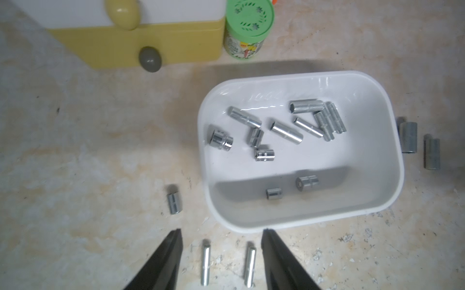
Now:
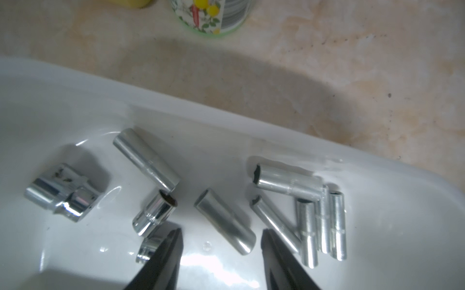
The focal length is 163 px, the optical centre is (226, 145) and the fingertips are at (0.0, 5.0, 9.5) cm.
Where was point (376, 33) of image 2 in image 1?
[320, 29]
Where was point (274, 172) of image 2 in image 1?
[299, 103]
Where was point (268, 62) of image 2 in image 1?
[277, 60]
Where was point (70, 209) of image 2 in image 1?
[227, 144]
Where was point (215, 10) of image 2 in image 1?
[255, 48]
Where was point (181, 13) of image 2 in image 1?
[237, 54]
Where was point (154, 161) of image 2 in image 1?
[249, 116]
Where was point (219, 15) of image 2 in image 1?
[255, 49]
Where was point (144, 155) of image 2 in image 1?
[244, 115]
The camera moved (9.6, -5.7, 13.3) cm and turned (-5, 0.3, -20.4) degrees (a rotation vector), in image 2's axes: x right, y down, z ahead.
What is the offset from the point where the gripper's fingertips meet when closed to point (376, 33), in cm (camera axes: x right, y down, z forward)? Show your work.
Same point in image 1: (320, 29)
Lens distortion: small, but non-square pixels can throw off triangulation
Depth: about 14.0 cm
Right of the camera: about 13.0 cm
Down from the camera: about -9.0 cm
From the fingertips = (right, down, depth) - fingertips = (13.0, -9.0, 14.0) - (0.0, 5.0, 9.5) = (13.0, -14.0, 4.5) cm
Would closing now pinch that exact spot? no
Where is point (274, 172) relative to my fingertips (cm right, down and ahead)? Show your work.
Same point in image 1: (299, 103)
Lens distortion: small, but non-square pixels can throw off triangulation
Depth: about 11.3 cm
Right of the camera = (x - centre x) * depth / focal length = (274 - 226) * 11.3 / 163 = 3.3 cm
Down from the camera = (y - centre y) * depth / focal length = (172 - 145) * 11.3 / 163 = 1.9 cm
From the fingertips = (right, down, depth) - fingertips = (3.3, 1.9, 11.3) - (0.0, 5.0, 9.5) = (3.3, -3.1, 1.8) cm
Would closing now pinch that exact spot? no
